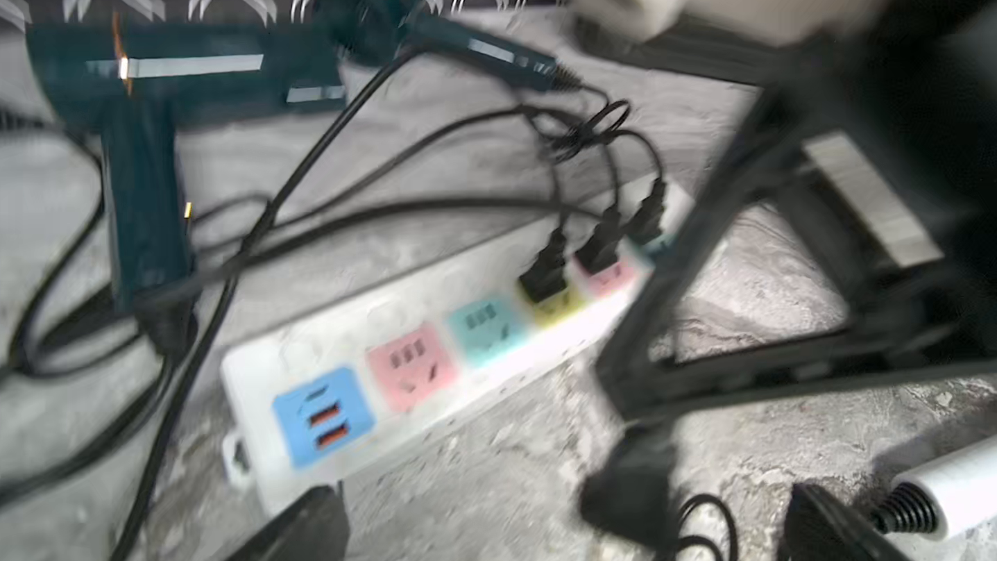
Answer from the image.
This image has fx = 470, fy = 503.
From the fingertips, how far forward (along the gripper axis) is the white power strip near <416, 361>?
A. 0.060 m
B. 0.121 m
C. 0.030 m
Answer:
B.
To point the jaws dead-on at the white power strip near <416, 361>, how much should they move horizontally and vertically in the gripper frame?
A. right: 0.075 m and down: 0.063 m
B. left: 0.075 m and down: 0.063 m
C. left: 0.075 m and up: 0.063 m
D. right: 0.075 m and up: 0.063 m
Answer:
B.
